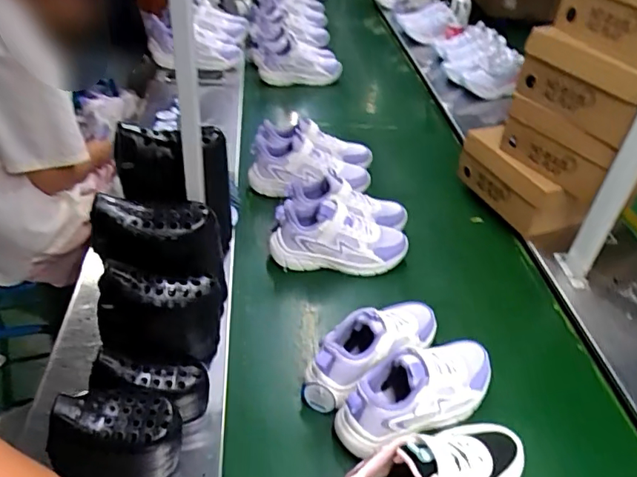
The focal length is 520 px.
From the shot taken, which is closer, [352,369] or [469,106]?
[352,369]

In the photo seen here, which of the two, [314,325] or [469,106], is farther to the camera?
[469,106]

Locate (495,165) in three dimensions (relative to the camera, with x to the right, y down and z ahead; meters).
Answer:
(0.356, -0.147, 1.029)

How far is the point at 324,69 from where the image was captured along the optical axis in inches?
62.01

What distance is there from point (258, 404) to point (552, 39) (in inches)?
29.84

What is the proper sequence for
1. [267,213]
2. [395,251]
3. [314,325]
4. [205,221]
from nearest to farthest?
[205,221], [314,325], [395,251], [267,213]

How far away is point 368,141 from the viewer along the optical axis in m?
1.369

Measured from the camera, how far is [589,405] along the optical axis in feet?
2.485

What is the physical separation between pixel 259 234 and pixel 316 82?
2.560ft

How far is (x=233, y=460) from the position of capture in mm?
633

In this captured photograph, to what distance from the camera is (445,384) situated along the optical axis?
2.207 feet

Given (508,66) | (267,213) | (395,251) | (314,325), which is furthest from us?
(508,66)

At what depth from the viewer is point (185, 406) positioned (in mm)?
616

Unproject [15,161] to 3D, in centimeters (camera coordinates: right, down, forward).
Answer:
(-58.4, -14.8, 101.9)

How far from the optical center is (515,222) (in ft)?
3.343

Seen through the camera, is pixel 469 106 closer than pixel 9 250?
No

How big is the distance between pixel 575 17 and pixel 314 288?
0.649m

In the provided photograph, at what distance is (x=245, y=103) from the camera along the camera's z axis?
1568 millimetres

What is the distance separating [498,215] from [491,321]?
26.6 centimetres

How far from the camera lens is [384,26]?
219.9cm

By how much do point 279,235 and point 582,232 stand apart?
527 mm

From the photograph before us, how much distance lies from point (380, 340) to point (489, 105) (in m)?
1.040

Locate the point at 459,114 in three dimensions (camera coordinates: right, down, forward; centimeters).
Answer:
(42.0, -37.0, 153.0)
